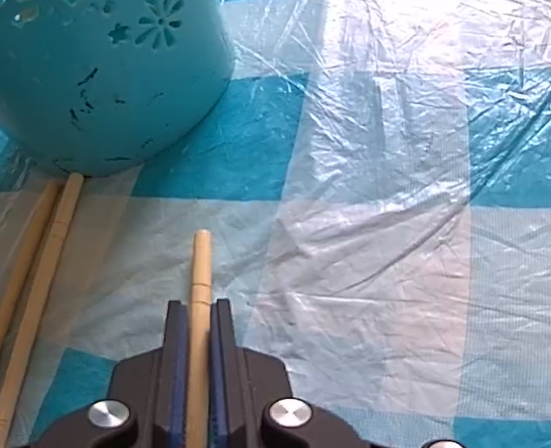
Measured from the camera, the closer of the spot at (52,42) and the spot at (5,315) is the spot at (52,42).
The spot at (363,278) lies at roughly 0.128 m from the camera.
The z-distance from the camera to the spot at (155,291) is 0.143 m.
From where the picture was taken, the spot at (139,85) is about 0.150 m away.
As the crow flies, the spot at (5,315) to the spot at (41,13) is 0.099 m.
Out of the spot at (41,13) and the spot at (319,157), closest to the camera is the spot at (41,13).
Straight-line distance, the spot at (363,278) to the spot at (155,291): 0.060 m.
The actual distance between the spot at (52,42) and the spot at (319,157) is close to 0.087 m.
